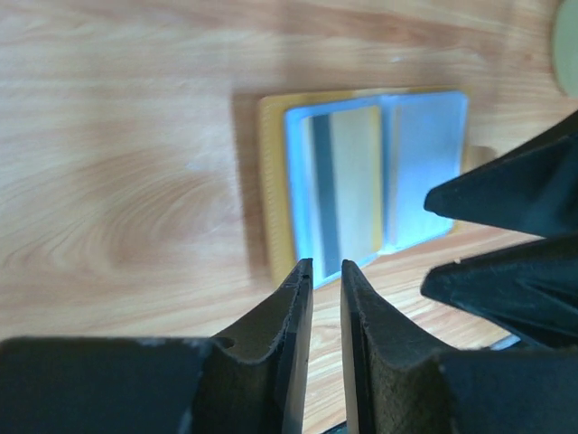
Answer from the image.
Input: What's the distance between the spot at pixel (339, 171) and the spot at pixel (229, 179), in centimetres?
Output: Approx. 5.6 centimetres.
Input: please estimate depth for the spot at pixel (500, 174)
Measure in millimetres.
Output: Approx. 171 millimetres.
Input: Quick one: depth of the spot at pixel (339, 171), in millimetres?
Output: Approx. 202 millimetres.
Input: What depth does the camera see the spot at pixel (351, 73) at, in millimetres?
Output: Approx. 205 millimetres.
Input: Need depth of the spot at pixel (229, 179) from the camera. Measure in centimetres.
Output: Approx. 19.1 centimetres.
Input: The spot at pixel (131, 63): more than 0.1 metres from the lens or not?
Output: Yes.
